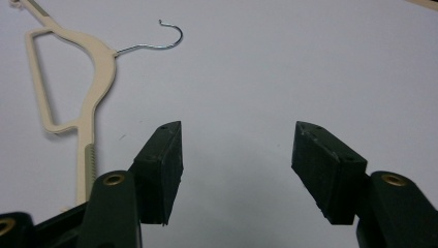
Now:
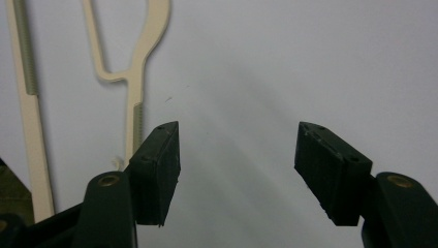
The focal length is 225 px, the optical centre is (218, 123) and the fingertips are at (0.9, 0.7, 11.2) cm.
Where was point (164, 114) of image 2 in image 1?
[119, 150]
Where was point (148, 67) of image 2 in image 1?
[98, 114]
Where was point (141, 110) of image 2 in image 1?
[93, 150]
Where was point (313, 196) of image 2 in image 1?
[309, 197]
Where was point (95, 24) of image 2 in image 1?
[44, 90]
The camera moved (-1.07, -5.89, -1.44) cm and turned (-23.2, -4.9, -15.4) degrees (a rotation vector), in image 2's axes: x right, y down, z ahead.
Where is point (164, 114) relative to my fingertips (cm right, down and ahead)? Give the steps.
In image 1: (119, 150)
Lens distortion: small
Corrected for the turn = (119, 150) rotated by (23.2, 4.9, 15.4) degrees = (145, 33)
Disparity in y = 33 − 114 = -81 px
Pixels from centre = 33 − 123 = -90 px
Depth = (focal length × move down − pixels from centre × move ahead) / disparity = (225 × (-5.89) − (-90) × (-1.44)) / (-81) = (-1325.25 − 129.6) / (-81) = -1454.85 / (-81) = 18.0 cm
Right of the camera = (x − centre x) × depth / focal length = (164 − 218) × 18.0 / 225 = -4.3 cm
Down from the camera = (y − centre y) × depth / focal length = (114 − 123) × 18.0 / 225 = -0.7 cm
Offset = (right, down, depth) − fingertips = (-4.3, -0.7, 18.0) − (0.9, 0.7, 11.2) = (-5.2, -1.4, 6.8) cm
Between the fingers? no
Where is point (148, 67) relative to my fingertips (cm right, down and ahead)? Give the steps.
In image 1: (98, 114)
Lens distortion: small
Corrected for the turn = (98, 114) rotated by (23.2, 4.9, 15.4) degrees = (128, -15)
Disparity in y = -15 − 67 = -82 px
Pixels from centre = -15 − 123 = -138 px
Depth = (focal length × move down − pixels from centre × move ahead) / disparity = (225 × (-5.89) − (-138) × (-1.44)) / (-82) = (-1325.25 − 198.72) / (-82) = -1523.97 / (-82) = 18.6 cm
Right of the camera = (x − centre x) × depth / focal length = (148 − 218) × 18.6 / 225 = -5.8 cm
Down from the camera = (y − centre y) × depth / focal length = (67 − 123) × 18.6 / 225 = -4.6 cm
Offset = (right, down, depth) − fingertips = (-5.8, -4.6, 18.6) − (0.9, 0.7, 11.2) = (-6.7, -5.3, 7.4) cm
Between the fingers? no
